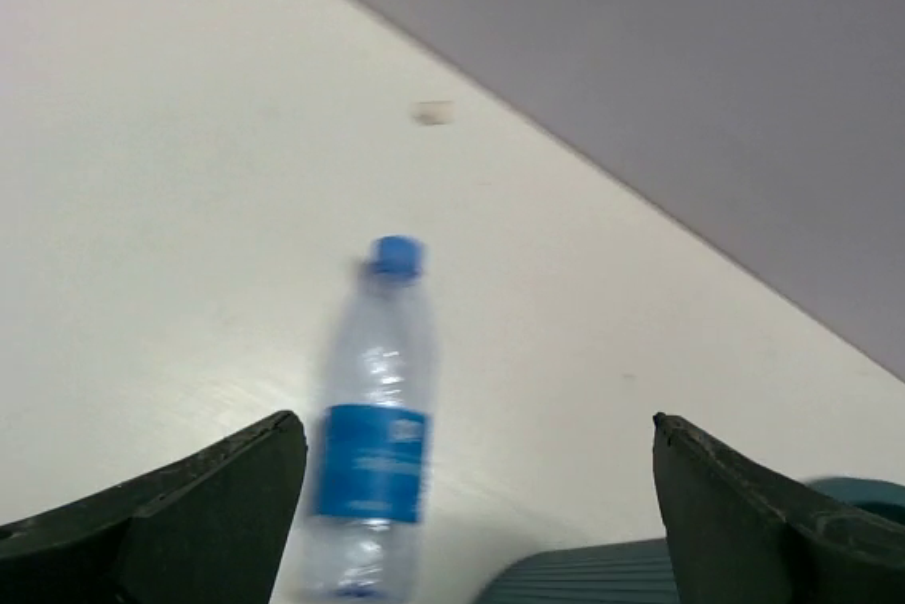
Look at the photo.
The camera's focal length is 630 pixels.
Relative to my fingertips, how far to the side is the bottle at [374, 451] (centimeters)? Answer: left by 6.4 cm
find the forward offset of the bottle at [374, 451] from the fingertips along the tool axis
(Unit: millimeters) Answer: 97 mm
